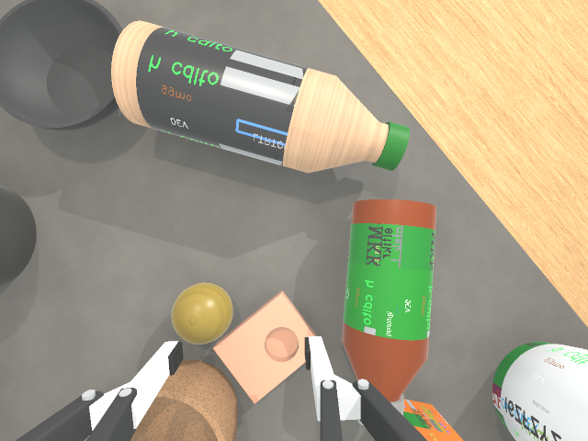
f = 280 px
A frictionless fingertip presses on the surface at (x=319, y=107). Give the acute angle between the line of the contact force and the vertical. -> about 6 degrees
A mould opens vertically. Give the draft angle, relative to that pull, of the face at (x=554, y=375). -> about 5 degrees
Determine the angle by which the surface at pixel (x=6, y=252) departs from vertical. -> about 4 degrees
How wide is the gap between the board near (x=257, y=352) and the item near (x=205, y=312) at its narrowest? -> about 5 mm
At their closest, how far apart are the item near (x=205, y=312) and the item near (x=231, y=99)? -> about 92 mm
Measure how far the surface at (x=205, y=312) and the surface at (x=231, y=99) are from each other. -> about 128 mm
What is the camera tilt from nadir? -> about 4 degrees
